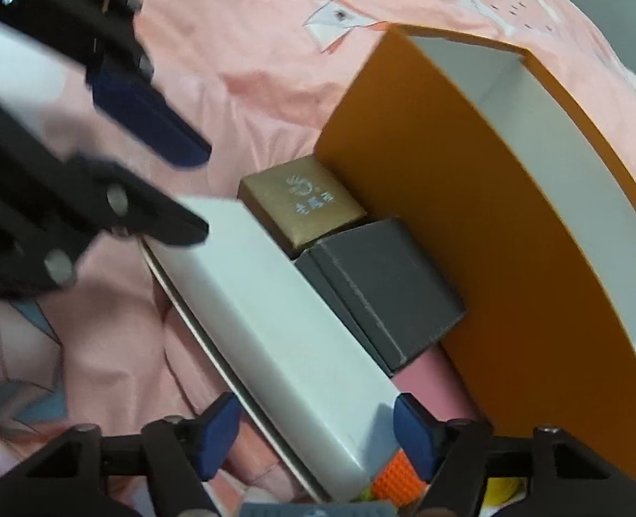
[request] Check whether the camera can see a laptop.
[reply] no
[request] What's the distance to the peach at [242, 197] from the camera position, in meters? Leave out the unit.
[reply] not in view
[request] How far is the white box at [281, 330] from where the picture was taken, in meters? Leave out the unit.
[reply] 0.170
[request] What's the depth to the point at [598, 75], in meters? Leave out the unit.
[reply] 0.414
